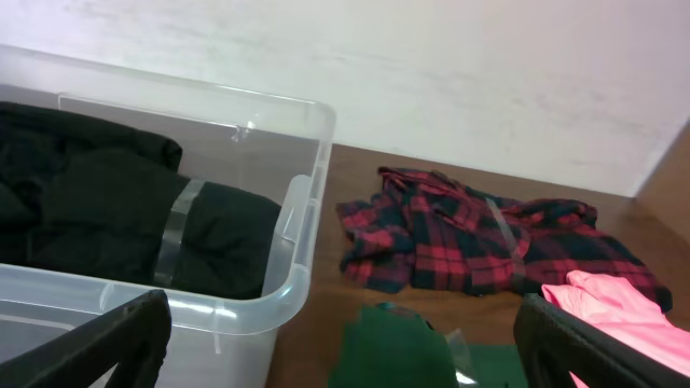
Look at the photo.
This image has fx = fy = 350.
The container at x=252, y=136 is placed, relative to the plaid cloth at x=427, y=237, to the left in this shot.
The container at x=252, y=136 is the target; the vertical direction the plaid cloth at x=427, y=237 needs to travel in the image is up.
